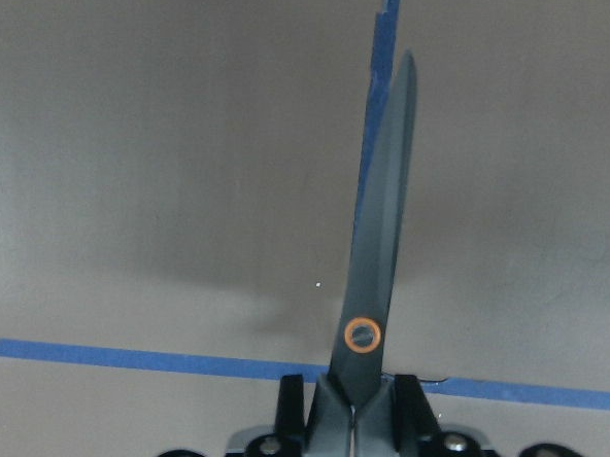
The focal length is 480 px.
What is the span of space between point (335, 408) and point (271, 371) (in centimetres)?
9.3

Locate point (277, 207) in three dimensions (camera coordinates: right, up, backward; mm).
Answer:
(-13, 10, -223)

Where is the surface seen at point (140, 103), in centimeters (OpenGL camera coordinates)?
(-7.5, 5.7, -21.8)

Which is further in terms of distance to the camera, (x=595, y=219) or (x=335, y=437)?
(x=595, y=219)

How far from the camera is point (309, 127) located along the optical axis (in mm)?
217

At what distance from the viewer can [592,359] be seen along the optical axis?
9.11 inches

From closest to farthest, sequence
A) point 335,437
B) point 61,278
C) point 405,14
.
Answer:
point 335,437 → point 405,14 → point 61,278

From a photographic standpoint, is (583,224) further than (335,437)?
Yes

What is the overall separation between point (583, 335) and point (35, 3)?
0.30 metres

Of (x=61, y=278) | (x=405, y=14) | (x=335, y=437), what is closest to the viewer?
(x=335, y=437)

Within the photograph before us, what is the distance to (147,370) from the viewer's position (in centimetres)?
23.7

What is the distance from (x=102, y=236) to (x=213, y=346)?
7.5 centimetres

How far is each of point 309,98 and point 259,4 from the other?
1.80 inches

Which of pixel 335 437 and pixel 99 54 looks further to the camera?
pixel 99 54

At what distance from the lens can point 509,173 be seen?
0.714 feet

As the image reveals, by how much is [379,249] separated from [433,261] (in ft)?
0.26

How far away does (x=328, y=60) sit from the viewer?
0.21 meters

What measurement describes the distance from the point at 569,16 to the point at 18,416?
0.33 metres

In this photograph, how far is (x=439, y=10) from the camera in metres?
0.21

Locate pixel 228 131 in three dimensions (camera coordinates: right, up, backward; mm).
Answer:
(-35, 44, -219)

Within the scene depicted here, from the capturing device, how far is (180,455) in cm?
10.6

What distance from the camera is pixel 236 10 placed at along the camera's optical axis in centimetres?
21.1

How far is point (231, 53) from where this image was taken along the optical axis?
21.4 centimetres
